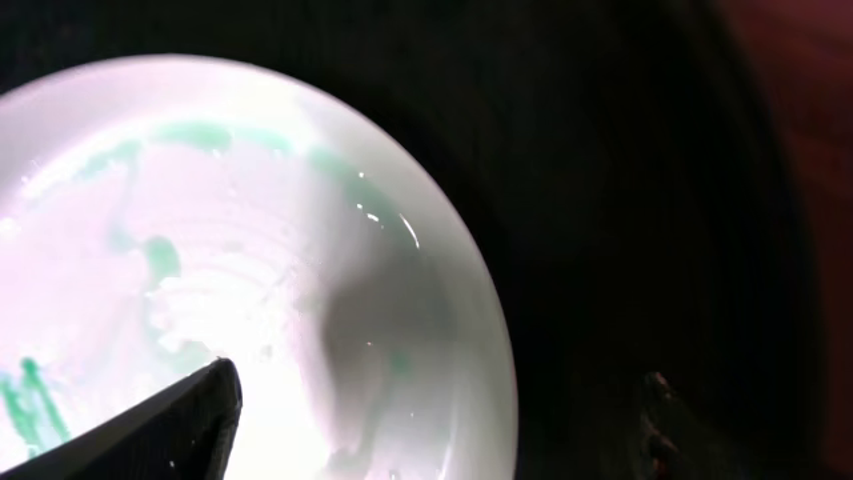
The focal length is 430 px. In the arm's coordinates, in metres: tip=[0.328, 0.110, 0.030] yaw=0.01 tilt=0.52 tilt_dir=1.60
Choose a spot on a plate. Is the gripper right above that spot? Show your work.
Plate: at (267, 200)
Where the gripper would land: (423, 368)
Error right in the image ≈ -0.048 m
Error up in the image ≈ 0.049 m
Image right, in the arm's axes = (cos(yaw), sin(yaw)) = (cos(0.01), sin(0.01)) = (1.000, 0.010)
Image up, in the arm's axes = (-sin(yaw), cos(yaw)) = (-0.010, 1.000)
Move = error right * image right + error up * image up = -0.048 * (1.000, 0.010) + 0.049 * (-0.010, 1.000) = (-0.048, 0.049) m
New position = tip + move = (0.328, 0.110) + (-0.048, 0.049) = (0.280, 0.159) m
Distance to move = sqrt((-0.048)^2 + 0.049^2) = 0.069 m
Lined up (within 0.02 m)? 0.069 >= 0.02, so no
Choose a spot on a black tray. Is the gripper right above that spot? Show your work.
Black tray: at (640, 200)
Where the gripper would land: (423, 368)
Error right in the image ≈ 0.068 m
Error up in the image ≈ 0.051 m
Image right, in the arm's axes = (cos(yaw), sin(yaw)) = (cos(0.01), sin(0.01)) = (1.000, 0.010)
Image up, in the arm's axes = (-sin(yaw), cos(yaw)) = (-0.010, 1.000)
Move = error right * image right + error up * image up = 0.068 * (1.000, 0.010) + 0.051 * (-0.010, 1.000) = (0.067, 0.052) m
New position = tip + move = (0.328, 0.110) + (0.067, 0.052) = (0.395, 0.162) m
Distance to move = sqrt(0.067^2 + 0.052^2) = 0.085 m
Lined up (within 0.02 m)? 0.085 >= 0.02, so no
